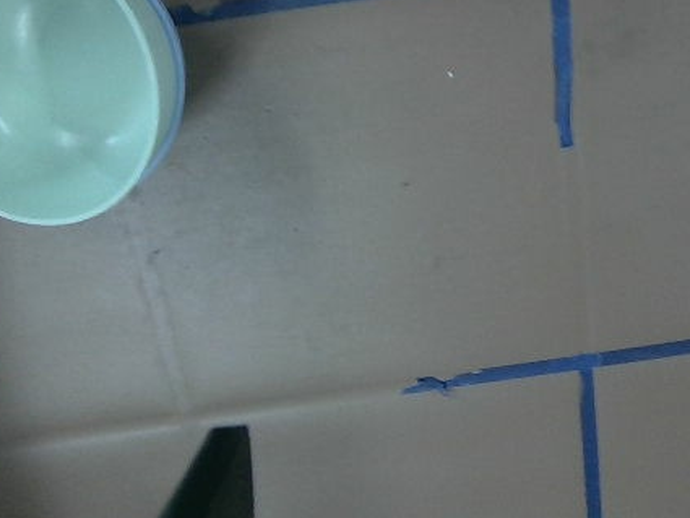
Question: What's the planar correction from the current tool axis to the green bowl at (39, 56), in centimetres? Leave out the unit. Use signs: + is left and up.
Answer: (20.8, 9.5)

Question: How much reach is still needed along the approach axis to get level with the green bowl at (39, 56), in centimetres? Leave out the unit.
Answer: 23.5

